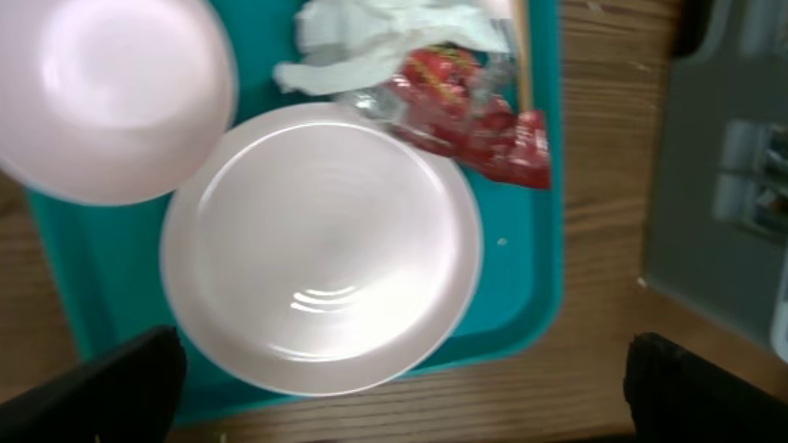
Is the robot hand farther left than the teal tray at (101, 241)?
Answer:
no
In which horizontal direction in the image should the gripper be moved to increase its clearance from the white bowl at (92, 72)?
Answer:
right
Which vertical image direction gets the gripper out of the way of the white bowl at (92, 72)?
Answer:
down
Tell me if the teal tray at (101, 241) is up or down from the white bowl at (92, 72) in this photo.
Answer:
down
